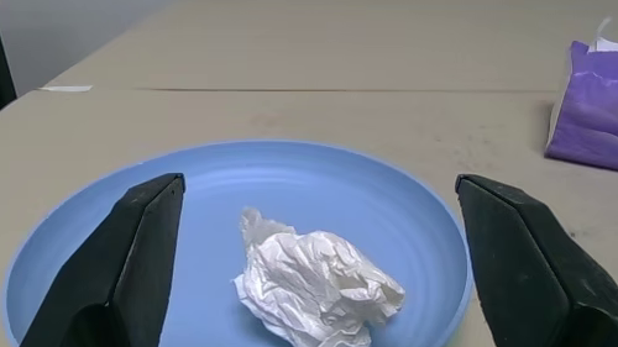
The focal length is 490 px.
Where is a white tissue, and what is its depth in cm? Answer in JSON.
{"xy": [309, 284], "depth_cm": 15.6}
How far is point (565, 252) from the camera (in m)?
0.085
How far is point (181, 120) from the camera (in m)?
0.412
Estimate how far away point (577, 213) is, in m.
0.277
